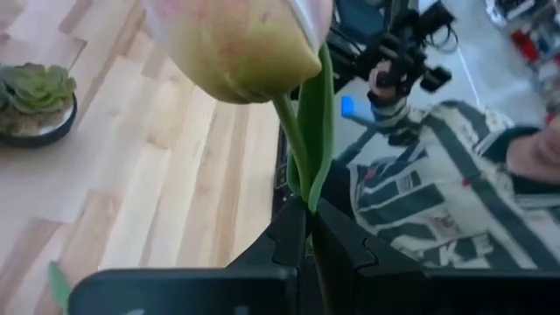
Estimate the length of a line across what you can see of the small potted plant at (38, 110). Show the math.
Real size ≈ 9.9 cm
Edge pixels: (38, 65), (38, 146)
Size in the image = 146 - 65 = 81 px
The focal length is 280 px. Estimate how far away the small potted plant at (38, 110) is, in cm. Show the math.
Distance = focal length * real size / size in the image = 280 * 9.9 / 81 = 34.2 cm
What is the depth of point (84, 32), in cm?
47.5
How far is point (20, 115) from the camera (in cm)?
32.2
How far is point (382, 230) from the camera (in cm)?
87.6
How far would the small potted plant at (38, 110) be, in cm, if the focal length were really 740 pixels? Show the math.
Distance = focal length * real size / size in the image = 740 * 9.9 / 81 = 90.4 cm
